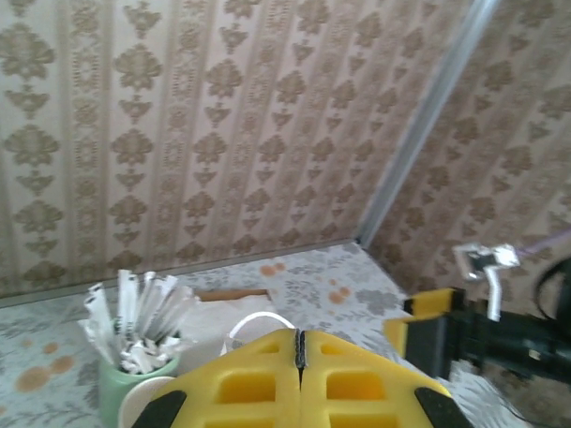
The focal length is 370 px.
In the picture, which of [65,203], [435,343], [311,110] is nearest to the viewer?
[435,343]

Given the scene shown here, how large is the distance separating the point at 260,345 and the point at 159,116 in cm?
60.4

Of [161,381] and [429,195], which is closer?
[161,381]

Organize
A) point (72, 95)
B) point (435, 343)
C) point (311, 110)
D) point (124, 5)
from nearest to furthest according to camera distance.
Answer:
point (435, 343)
point (124, 5)
point (72, 95)
point (311, 110)

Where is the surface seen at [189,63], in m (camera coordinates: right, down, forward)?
(-0.154, -0.243, 0.589)

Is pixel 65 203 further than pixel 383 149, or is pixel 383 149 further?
pixel 383 149

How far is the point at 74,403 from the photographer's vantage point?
21.71 inches

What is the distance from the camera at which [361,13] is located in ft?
2.255

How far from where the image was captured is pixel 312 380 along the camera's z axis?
67 millimetres

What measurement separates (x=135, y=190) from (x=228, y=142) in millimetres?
195

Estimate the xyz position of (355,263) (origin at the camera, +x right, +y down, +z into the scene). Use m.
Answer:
(0.201, 0.142, 1.039)

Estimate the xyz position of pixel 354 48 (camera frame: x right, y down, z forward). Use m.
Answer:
(0.139, -0.333, 0.728)

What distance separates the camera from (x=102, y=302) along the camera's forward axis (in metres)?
0.478

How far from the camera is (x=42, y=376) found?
569mm

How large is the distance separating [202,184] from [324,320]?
16.05 inches

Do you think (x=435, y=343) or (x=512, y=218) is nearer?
(x=435, y=343)

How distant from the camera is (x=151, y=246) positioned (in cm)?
78.2

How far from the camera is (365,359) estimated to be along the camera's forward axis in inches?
2.92

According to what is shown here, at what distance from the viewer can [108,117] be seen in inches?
22.73

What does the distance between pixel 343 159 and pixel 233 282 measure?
0.405 meters

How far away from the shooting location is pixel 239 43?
60.8 cm

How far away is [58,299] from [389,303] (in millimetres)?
743

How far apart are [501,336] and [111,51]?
60.6 centimetres
